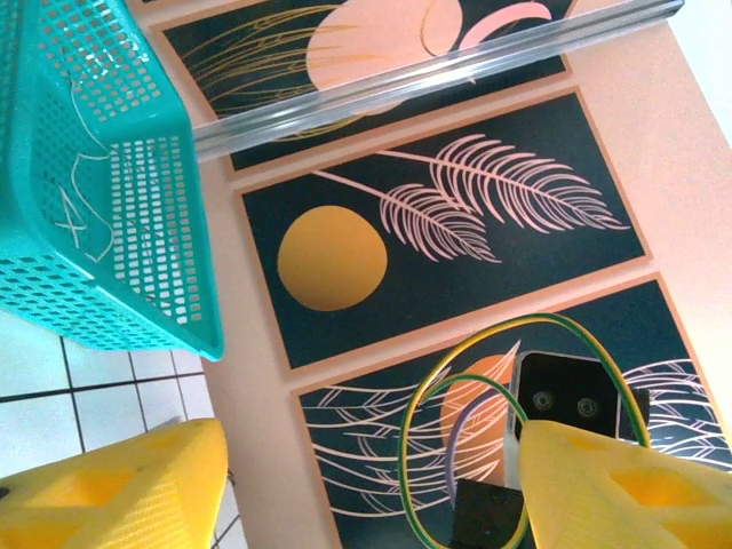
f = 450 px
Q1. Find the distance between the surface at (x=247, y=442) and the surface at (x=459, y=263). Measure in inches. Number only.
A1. 17.3

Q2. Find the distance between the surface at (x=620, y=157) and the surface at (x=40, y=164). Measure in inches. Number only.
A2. 32.3

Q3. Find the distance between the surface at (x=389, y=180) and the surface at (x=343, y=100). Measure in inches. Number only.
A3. 6.2

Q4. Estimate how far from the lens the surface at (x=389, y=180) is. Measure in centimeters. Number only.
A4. 77.1

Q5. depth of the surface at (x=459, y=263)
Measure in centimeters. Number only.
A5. 74.6

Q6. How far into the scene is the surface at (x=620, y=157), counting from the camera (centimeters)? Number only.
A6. 76.5

